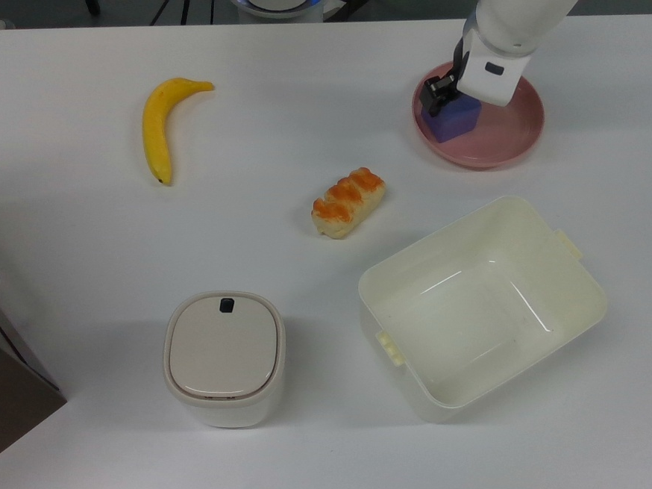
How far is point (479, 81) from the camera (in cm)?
76.7
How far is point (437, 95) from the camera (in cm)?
87.2
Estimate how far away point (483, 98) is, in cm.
77.9
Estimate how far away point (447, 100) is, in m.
0.91
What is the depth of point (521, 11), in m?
0.69
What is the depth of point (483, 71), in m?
0.77
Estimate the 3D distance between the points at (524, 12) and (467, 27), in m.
0.11
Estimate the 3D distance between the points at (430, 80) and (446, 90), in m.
0.05
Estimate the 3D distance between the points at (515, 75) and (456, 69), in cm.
10.3
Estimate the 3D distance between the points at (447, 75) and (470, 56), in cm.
10.8
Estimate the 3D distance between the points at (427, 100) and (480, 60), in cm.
13.9
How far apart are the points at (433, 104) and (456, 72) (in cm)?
5.9
